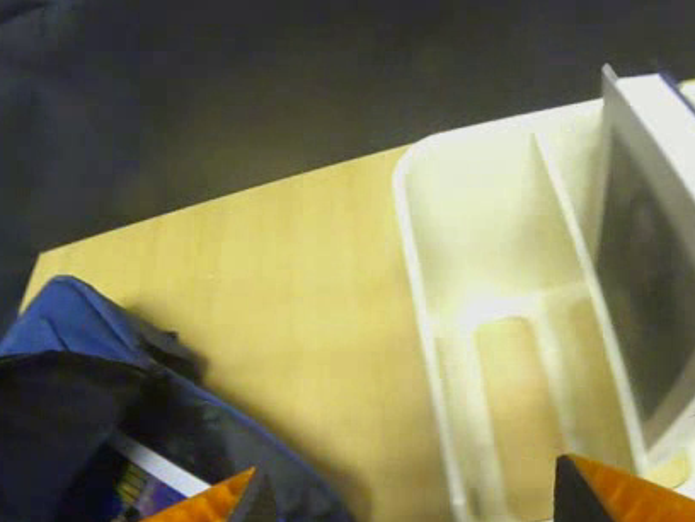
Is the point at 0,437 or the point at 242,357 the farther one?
the point at 242,357

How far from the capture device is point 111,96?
468mm

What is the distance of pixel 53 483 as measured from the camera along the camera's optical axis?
0.251 metres

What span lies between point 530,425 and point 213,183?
0.430 m

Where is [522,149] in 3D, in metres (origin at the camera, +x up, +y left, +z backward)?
(0.073, -0.101, -0.301)

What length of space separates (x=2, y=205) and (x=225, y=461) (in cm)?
42.5

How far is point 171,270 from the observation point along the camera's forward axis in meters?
0.549

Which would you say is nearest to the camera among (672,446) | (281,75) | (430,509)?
(672,446)

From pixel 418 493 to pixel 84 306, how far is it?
0.916 ft

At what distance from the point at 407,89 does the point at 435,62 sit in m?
0.043

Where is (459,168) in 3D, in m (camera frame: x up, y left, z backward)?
(0.061, -0.065, -0.309)

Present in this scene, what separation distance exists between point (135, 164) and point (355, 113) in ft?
0.798

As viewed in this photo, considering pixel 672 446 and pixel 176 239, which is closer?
pixel 672 446

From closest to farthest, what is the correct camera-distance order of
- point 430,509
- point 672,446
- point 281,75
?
point 672,446, point 430,509, point 281,75

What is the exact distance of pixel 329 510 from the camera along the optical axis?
294 mm

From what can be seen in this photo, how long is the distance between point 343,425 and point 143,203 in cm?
38.2

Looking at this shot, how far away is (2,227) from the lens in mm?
542

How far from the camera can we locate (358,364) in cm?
41.9

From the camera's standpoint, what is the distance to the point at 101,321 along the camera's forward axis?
36.0 centimetres

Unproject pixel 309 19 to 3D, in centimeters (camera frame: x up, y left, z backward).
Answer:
(22.5, 3.5, -41.3)

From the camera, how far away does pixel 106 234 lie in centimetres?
62.6

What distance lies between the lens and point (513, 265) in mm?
385

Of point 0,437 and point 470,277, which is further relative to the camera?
point 470,277
